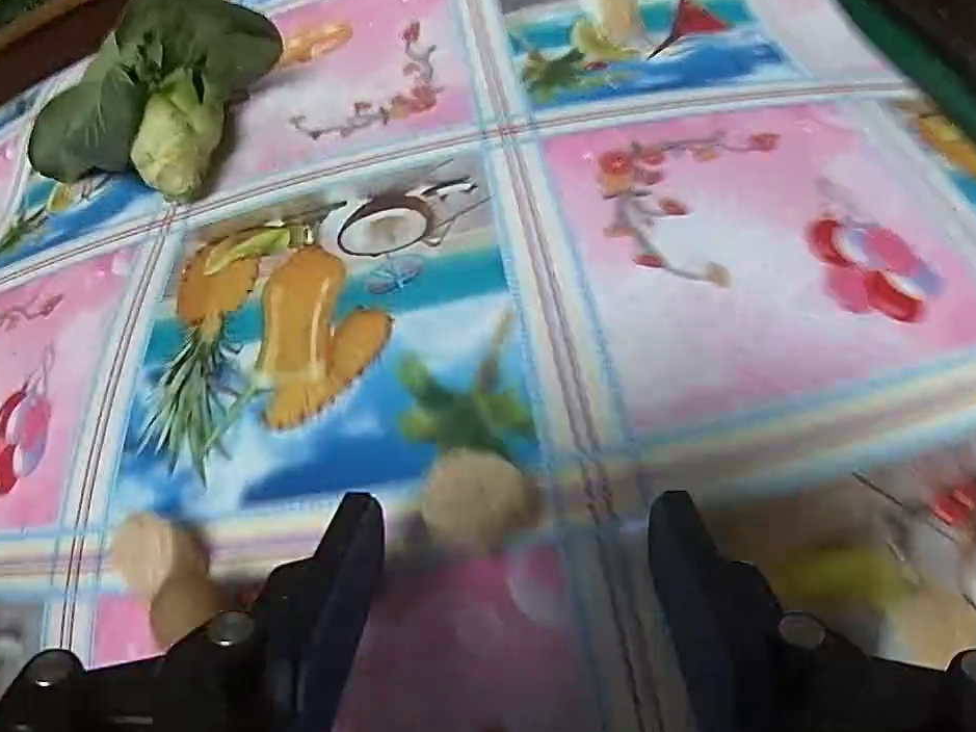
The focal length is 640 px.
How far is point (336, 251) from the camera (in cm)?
19.4
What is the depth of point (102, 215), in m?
0.238
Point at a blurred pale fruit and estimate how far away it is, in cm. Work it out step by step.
Position in the image: (479, 500)
Edges: (427, 475), (519, 533)
Span in pixels = sqrt((519 - 427)**2 + (533 - 475)**2) = 109 px
Real span ~ 2.3 cm
Depth = focal length * real span / span in pixels = 640 * 2.3 / 109 = 13.5 cm
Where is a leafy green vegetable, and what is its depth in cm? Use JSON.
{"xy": [157, 100], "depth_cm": 21.1}
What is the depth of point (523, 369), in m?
0.157
